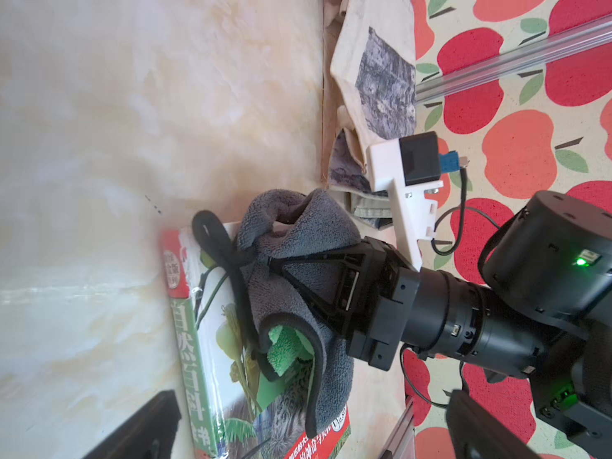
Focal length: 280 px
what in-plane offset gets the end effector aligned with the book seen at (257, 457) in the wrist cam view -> Approximately 0.042 m to the left and 0.144 m down.
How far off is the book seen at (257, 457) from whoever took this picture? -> The book seen at (257, 457) sits about 0.213 m away.
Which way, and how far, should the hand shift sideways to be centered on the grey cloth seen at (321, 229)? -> It's 0.006 m to the right.
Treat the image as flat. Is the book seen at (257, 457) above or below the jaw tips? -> In the image, the book seen at (257, 457) is below the jaw tips.
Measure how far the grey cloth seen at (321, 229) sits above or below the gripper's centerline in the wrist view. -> 0.014 m up.
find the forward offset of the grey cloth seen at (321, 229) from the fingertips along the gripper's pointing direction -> Roughly 0.105 m.
